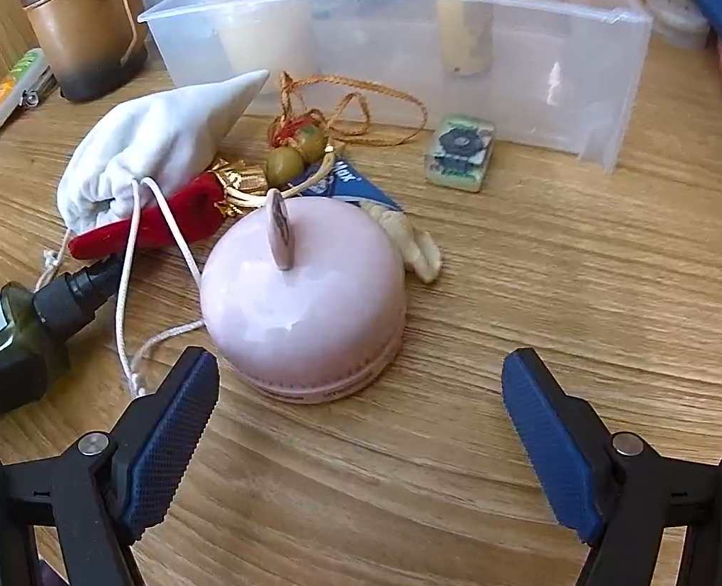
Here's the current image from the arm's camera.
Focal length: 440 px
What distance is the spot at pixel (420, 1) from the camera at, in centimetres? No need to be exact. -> It's roughly 14 centimeters from the lens.
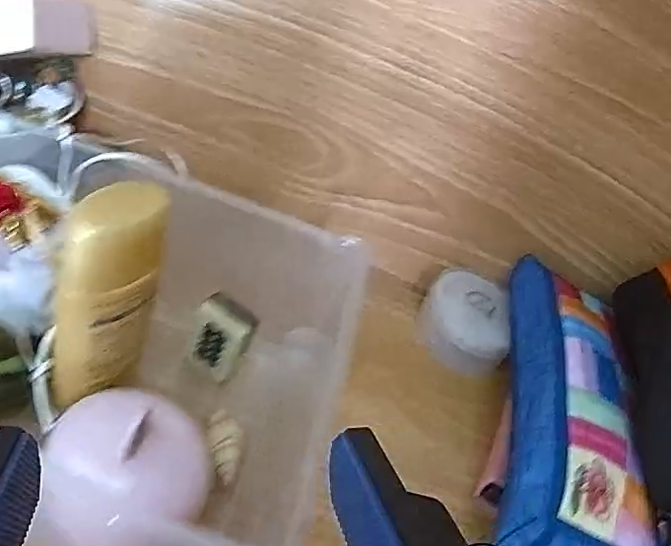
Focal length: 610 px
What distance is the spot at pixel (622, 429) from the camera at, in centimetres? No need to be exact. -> It's roughly 27 centimeters from the lens.
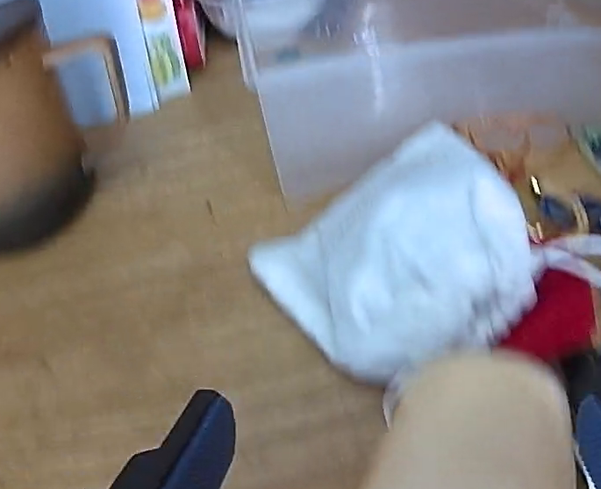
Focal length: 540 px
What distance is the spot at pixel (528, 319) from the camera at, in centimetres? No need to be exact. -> It's roughly 16 centimeters from the lens.
